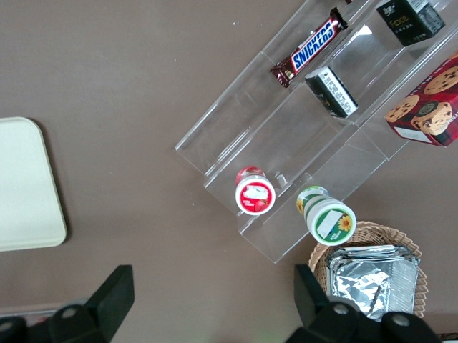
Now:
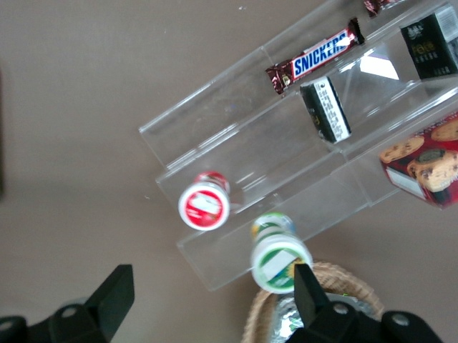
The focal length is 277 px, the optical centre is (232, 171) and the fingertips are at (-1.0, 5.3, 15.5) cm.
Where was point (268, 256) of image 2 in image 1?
[320, 218]
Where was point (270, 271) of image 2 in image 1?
[325, 229]
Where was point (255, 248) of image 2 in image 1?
[307, 215]
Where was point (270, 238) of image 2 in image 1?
[318, 204]
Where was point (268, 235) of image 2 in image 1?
[315, 203]
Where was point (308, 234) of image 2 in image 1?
[343, 196]
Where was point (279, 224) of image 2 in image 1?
[320, 193]
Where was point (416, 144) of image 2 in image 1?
[413, 101]
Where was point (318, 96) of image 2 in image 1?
[324, 84]
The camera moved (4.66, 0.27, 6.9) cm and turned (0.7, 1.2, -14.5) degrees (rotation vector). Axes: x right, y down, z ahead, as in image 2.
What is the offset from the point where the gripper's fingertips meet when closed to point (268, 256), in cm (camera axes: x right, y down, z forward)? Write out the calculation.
Same point in image 1: (320, 218)
Lens distortion: small
With the camera's turn undone = (320, 218) rotated by (-0.7, -1.2, 14.5) degrees = (299, 241)
Parallax in x = 299 − 268 = 31 px
Pixels from centre = 299 − 232 = 67 px
Depth = (focal length × move right − pixels from centre × move ahead) / parallax = (277 × 4.66 − 67 × 6.9) / 31 = (1290.82 − 462.3) / 31 = 828.52 / 31 = 26.7 cm
Right of the camera = (x − centre x) × depth / focal length = (268 − 232) × 26.7 / 277 = 3.5 cm
Down from the camera = (y − centre y) × depth / focal length = (256 − 171) × 26.7 / 277 = 8.2 cm
From the fingertips = (right, down, depth) − fingertips = (3.5, 8.2, 26.7) − (-1.0, 5.3, 15.5) = (4.5, 2.9, 11.2) cm
Between the fingers? no
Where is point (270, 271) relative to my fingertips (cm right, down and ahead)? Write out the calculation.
Same point in image 1: (325, 229)
Lens distortion: small
With the camera's turn undone = (325, 229) rotated by (-0.7, -1.2, 14.5) degrees = (301, 253)
Parallax in x = 301 − 270 = 31 px
Pixels from centre = 301 − 232 = 69 px
Depth = (focal length × move right − pixels from centre × move ahead) / parallax = (277 × 4.66 − 69 × 6.9) / 31 = (1290.82 − 476.1) / 31 = 814.72 / 31 = 26.3 cm
Right of the camera = (x − centre x) × depth / focal length = (270 − 232) × 26.3 / 277 = 3.6 cm
Down from the camera = (y − centre y) × depth / focal length = (271 − 171) × 26.3 / 277 = 9.5 cm
From the fingertips = (right, down, depth) − fingertips = (3.6, 9.5, 26.3) − (-1.0, 5.3, 15.5) = (4.6, 4.2, 10.8) cm
Between the fingers? no
